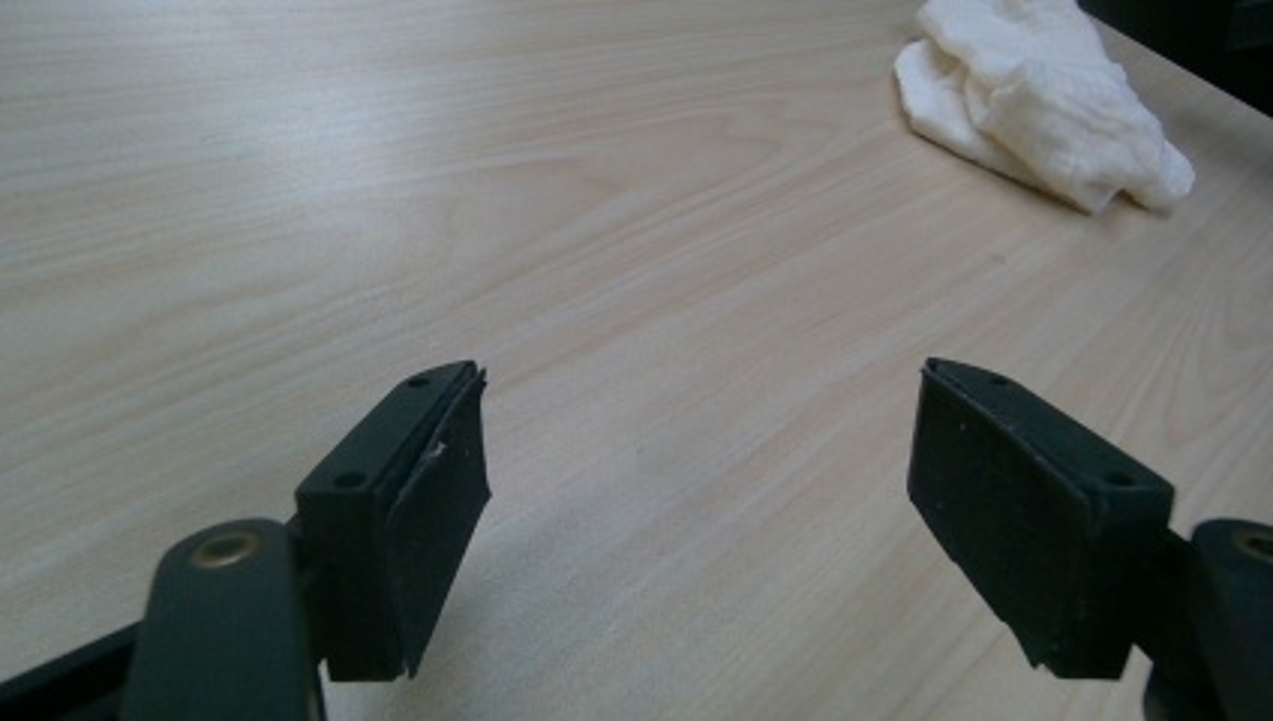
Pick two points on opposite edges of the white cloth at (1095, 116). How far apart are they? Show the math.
True span: about 13.4 cm
Endpoints: (927, 32), (1187, 163)
Span in pixels = sqrt((1187 - 927)^2 + (163 - 32)^2) = 291 px
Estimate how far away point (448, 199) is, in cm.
19.1
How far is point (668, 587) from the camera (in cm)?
13.6
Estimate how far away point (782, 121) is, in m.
0.270
